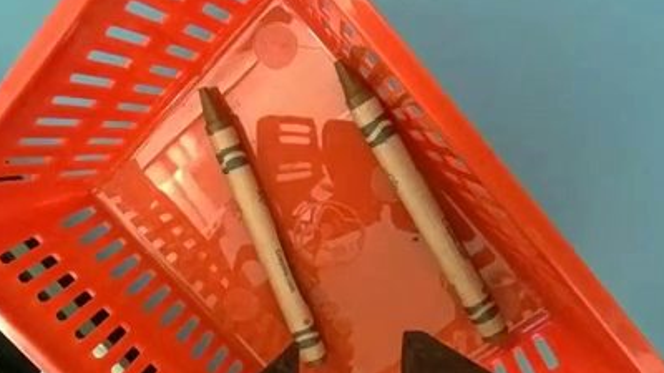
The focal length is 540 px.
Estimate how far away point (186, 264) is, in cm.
17.9
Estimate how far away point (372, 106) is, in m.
0.145
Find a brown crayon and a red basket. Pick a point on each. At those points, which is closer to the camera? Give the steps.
Brown crayon: at (366, 105), depth ≈ 14.5 cm
Red basket: at (77, 224), depth ≈ 16.6 cm
Comparison: 14.5 < 16.6
Answer: brown crayon
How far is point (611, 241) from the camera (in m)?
0.151
